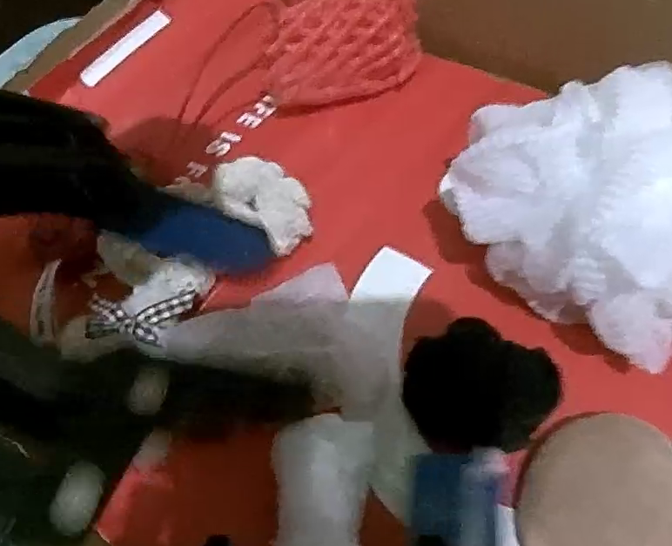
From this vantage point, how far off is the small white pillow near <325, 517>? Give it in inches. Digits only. 4.7
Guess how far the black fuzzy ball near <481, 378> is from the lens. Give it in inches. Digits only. 4.9
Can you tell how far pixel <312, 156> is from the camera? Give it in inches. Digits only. 8.8
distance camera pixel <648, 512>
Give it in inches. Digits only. 4.5
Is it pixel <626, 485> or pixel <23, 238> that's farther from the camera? pixel <23, 238>
